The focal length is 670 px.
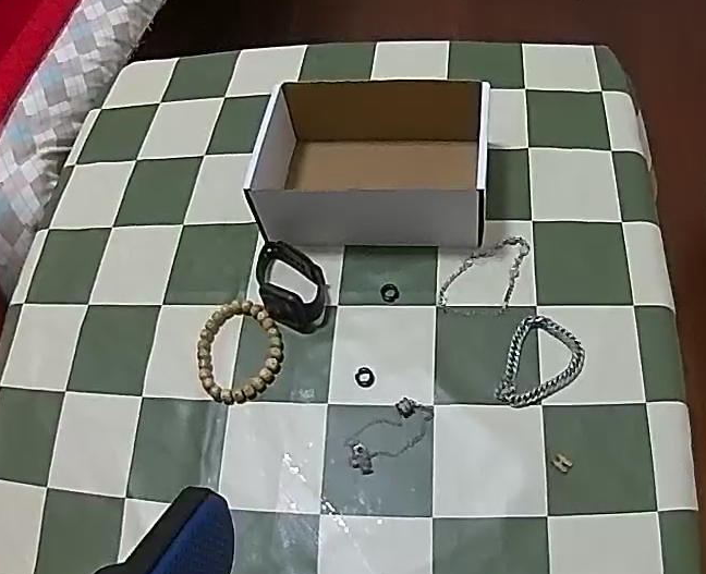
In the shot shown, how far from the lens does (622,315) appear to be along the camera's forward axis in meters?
0.486

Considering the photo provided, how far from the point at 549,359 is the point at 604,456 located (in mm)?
83

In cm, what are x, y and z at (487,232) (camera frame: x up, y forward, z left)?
(4.5, 54.2, -10.9)

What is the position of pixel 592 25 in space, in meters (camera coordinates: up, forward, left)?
(0.586, 1.341, -0.504)

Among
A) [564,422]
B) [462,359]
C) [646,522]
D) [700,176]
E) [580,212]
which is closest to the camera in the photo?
[646,522]

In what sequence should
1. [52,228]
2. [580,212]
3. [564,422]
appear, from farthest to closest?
[52,228] → [580,212] → [564,422]

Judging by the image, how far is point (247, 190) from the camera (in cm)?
51.1

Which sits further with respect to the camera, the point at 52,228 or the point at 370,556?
the point at 52,228

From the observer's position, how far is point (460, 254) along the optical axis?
1.758 feet

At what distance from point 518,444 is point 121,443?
0.988 feet

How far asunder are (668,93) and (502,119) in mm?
809

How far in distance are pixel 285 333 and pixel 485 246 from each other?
173 millimetres

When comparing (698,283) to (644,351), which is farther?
(698,283)

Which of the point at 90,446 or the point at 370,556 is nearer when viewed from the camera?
the point at 370,556

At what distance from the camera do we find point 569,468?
432 mm

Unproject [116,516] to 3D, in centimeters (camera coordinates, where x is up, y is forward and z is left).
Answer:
(-16.6, 46.4, 18.5)

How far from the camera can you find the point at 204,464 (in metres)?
0.476

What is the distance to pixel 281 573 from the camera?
42.7 centimetres

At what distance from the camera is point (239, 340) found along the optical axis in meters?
0.526

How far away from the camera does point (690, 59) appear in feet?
4.125

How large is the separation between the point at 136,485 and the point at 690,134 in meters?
1.133

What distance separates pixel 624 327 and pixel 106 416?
413 millimetres

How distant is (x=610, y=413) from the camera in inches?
17.60
